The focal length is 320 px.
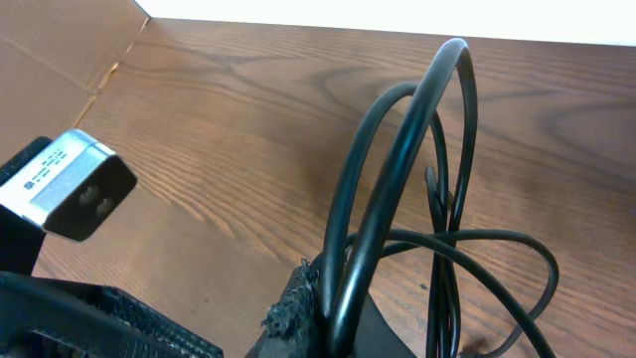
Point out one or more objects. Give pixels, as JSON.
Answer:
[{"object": "black cables", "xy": [390, 174]}]

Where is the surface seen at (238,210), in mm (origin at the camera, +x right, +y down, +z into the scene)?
(-104, 45, 437)

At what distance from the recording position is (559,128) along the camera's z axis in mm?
324

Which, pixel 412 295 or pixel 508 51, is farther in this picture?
pixel 508 51

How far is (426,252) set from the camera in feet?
1.075

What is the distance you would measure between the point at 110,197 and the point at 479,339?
308 mm

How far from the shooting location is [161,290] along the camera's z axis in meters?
0.433

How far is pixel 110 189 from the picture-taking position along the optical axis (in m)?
0.157

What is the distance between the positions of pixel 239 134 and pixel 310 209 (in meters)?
0.176

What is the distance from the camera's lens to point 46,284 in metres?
0.109

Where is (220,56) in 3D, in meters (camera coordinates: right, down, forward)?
(-0.172, -0.220, 0.583)

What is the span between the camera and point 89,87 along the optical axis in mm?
680

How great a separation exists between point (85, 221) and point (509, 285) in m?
0.327

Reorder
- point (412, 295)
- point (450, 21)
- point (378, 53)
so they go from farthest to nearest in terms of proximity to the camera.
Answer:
1. point (378, 53)
2. point (450, 21)
3. point (412, 295)

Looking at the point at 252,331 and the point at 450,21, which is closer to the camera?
the point at 252,331

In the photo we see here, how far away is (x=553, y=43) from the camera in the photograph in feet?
1.185

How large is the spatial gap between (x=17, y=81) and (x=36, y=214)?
653 mm

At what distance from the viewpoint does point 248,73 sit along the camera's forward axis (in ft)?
1.757
